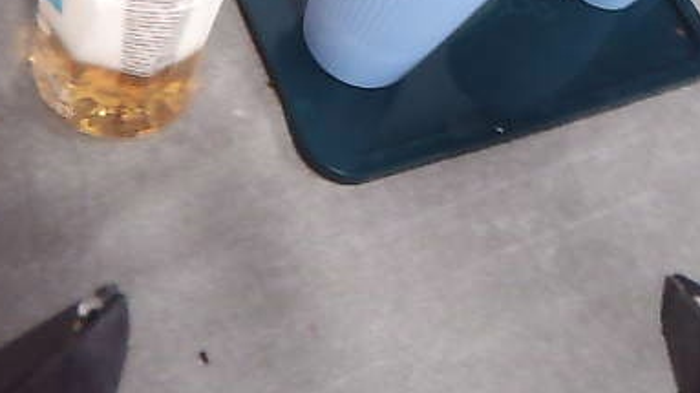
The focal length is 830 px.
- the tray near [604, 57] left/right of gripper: right
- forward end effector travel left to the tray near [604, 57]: 0.326 m
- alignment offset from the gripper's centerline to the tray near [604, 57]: right by 0.111 m, then down by 0.062 m
